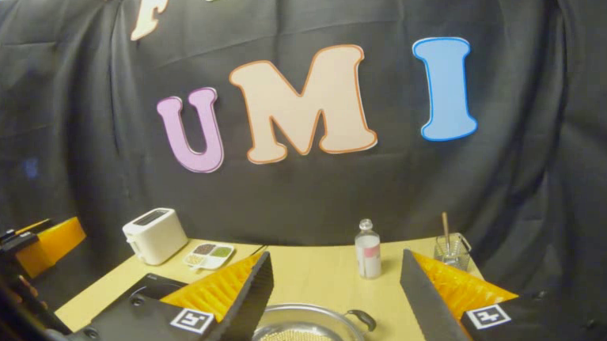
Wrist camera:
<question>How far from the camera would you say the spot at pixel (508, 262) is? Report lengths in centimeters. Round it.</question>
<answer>62</answer>
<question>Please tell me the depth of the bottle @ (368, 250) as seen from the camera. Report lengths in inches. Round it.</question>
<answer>22</answer>
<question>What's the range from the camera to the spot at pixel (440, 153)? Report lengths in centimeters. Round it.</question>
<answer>60</answer>
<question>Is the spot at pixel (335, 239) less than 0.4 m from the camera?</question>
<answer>no</answer>
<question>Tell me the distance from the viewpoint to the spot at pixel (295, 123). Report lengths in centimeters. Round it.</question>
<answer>66</answer>
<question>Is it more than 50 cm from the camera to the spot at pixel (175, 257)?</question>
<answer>yes</answer>
